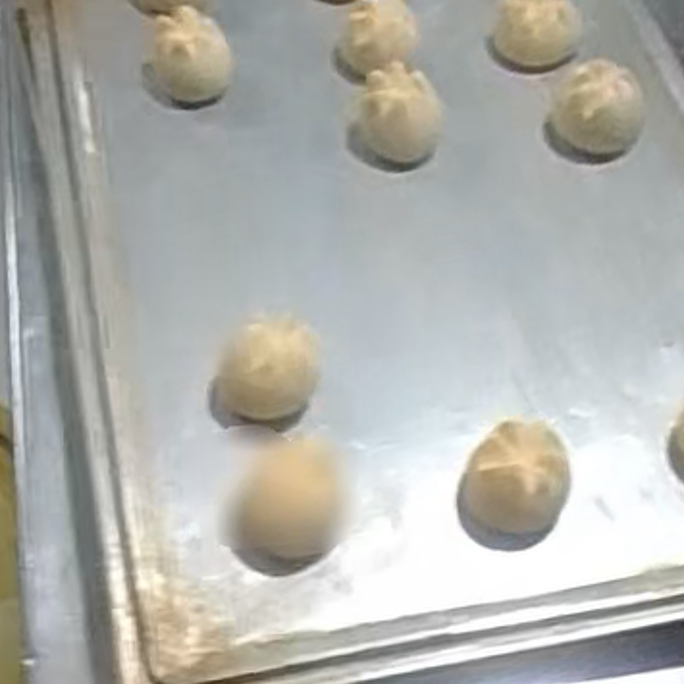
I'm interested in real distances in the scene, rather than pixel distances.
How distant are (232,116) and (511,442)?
10.10 inches

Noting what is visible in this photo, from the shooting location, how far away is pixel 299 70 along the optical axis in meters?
0.673

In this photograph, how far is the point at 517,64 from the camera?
670mm

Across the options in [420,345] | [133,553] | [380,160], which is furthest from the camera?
[380,160]

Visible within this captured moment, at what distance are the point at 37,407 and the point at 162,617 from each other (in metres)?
0.139

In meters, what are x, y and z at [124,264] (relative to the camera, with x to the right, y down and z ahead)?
(-0.107, -0.038, 0.585)

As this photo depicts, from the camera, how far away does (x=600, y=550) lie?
0.508 metres

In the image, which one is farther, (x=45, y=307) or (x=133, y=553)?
(x=45, y=307)

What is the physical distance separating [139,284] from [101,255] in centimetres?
2.6

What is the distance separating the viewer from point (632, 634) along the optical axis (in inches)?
19.41

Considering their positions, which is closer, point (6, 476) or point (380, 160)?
point (380, 160)

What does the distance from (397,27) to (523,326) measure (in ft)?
0.601

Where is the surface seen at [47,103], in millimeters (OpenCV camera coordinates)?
(-165, -134, 662)

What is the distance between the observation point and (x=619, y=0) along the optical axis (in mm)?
729

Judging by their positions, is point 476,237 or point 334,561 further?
point 476,237

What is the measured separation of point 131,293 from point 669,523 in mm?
265

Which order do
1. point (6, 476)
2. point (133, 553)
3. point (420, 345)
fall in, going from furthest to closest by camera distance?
point (6, 476)
point (420, 345)
point (133, 553)

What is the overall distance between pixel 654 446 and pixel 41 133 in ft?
1.204

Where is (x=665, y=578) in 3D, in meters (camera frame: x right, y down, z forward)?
(0.130, 0.096, 0.499)

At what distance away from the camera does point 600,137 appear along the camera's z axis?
0.624 metres

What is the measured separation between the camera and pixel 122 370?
556 millimetres

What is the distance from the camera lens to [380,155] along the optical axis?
622 mm

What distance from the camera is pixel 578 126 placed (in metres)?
0.618
